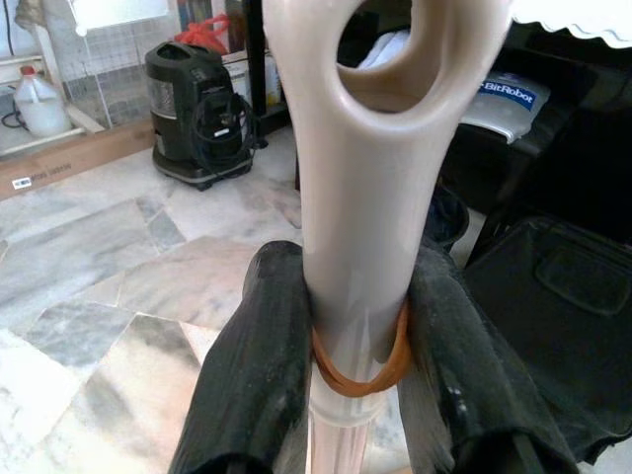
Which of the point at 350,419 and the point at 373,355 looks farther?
the point at 350,419

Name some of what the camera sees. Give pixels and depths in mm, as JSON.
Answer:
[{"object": "cream broom handle", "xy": [370, 226], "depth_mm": 64}]

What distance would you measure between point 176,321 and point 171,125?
2.078 feet

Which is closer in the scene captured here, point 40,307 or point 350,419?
point 350,419

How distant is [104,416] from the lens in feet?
2.679

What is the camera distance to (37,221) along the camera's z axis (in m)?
1.210

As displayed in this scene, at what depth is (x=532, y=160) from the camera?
32.70 inches

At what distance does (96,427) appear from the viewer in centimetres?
80.2

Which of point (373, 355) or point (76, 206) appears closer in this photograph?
point (373, 355)

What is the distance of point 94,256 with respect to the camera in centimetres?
112.5

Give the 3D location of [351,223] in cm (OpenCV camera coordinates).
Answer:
(0.5, -0.2, 6.4)

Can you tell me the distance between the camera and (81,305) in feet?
3.294

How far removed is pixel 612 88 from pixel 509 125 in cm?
30.4

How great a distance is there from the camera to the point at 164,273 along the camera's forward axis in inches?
43.08

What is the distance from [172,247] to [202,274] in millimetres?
148

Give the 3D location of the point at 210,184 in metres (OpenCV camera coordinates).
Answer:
(-0.369, -0.177, 1.368)

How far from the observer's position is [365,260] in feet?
0.220

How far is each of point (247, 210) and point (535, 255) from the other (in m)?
0.841
